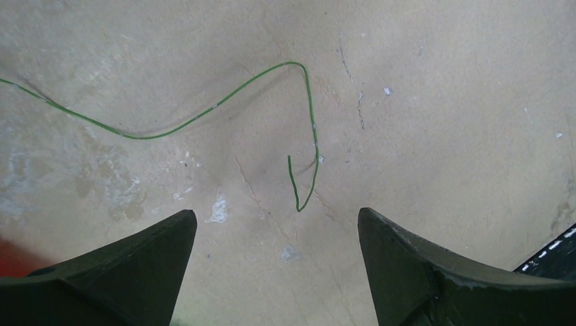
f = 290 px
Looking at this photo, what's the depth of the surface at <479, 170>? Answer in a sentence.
In this image, the depth of the surface at <479, 170> is roughly 0.249 metres.

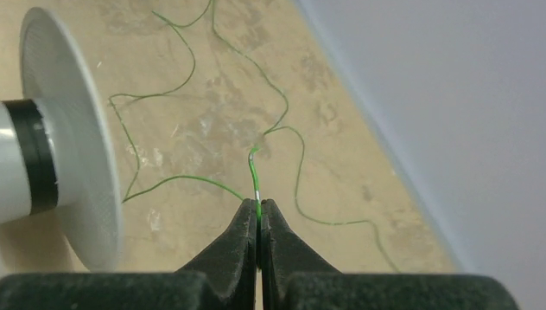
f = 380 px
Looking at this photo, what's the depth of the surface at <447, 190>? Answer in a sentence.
In this image, the depth of the surface at <447, 190> is roughly 0.555 metres.

